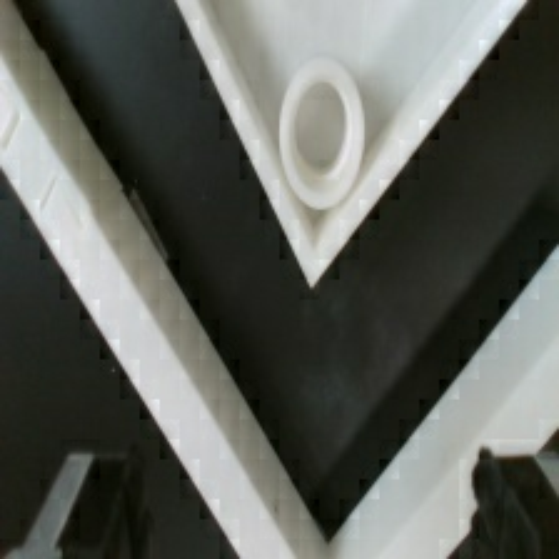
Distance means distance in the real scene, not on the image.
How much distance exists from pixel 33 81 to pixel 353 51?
0.140 meters

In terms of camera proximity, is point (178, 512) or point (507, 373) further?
point (178, 512)

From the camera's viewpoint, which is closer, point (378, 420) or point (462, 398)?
point (462, 398)

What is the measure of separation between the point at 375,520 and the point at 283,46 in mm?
133

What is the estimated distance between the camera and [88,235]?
170mm

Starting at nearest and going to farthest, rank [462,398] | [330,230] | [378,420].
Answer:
1. [330,230]
2. [462,398]
3. [378,420]

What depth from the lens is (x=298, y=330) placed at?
197 millimetres

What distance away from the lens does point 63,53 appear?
0.599 feet

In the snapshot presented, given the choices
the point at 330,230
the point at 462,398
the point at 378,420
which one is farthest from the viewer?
the point at 378,420

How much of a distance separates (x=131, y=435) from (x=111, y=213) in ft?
0.239

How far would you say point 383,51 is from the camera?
17.3 cm

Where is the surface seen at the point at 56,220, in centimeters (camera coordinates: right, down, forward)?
(-9.7, -1.3, 17.0)

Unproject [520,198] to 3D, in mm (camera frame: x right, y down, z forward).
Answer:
(107, -20, 179)

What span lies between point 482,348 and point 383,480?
6.0cm

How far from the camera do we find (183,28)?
177mm

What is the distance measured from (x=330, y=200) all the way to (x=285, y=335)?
2.20 inches

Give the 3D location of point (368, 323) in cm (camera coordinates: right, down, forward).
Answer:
(4.2, 1.3, 19.4)

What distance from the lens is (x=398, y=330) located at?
193 mm

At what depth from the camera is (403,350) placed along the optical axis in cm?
19.5

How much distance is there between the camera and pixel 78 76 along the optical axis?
0.603ft

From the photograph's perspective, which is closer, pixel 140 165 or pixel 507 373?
pixel 507 373

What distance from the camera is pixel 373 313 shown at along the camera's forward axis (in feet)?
0.633
